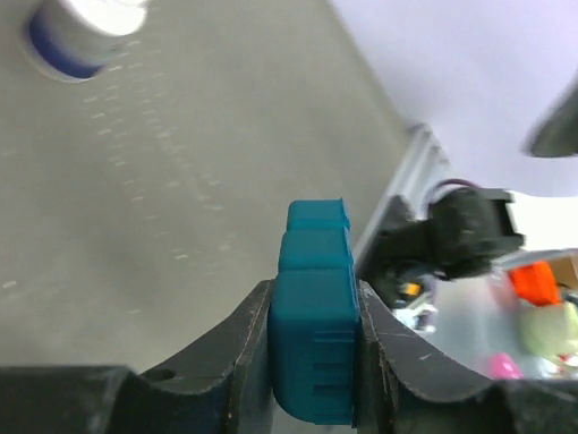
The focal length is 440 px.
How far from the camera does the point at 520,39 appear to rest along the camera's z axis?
0.608 metres

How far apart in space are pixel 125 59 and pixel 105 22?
86 mm

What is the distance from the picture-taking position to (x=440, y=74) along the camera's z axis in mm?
686

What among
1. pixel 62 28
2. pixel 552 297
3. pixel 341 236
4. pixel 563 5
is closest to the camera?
pixel 341 236

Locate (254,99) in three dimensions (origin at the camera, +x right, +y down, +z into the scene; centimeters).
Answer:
(-3.4, -11.7, 44.7)

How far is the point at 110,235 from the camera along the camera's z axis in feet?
0.974

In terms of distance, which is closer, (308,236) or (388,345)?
(388,345)

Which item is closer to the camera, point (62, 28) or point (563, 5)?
point (62, 28)

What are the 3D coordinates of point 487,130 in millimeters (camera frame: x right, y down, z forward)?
(330, -142, 720)

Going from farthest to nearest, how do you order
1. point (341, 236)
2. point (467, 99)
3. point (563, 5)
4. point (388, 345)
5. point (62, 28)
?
point (467, 99) > point (563, 5) > point (62, 28) > point (341, 236) > point (388, 345)

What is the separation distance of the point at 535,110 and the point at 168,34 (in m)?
0.558

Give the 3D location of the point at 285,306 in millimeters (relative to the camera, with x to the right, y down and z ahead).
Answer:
(-1, 23, 114)

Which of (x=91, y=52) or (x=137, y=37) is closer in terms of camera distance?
(x=91, y=52)

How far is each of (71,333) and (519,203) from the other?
0.413 m

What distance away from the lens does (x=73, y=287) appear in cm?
27.0

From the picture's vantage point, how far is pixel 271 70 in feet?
1.582

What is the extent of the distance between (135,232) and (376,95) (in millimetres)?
458

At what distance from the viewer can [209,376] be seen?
73 millimetres

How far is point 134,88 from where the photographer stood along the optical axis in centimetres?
34.7

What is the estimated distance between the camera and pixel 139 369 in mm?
283

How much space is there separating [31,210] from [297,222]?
0.612ft

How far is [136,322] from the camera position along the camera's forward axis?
0.291 meters

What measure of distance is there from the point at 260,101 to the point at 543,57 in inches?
17.03
